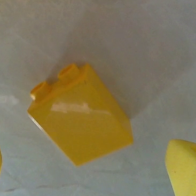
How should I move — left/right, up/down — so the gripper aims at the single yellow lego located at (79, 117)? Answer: Left 1mm, up 16mm
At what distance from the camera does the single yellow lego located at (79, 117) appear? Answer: 89mm
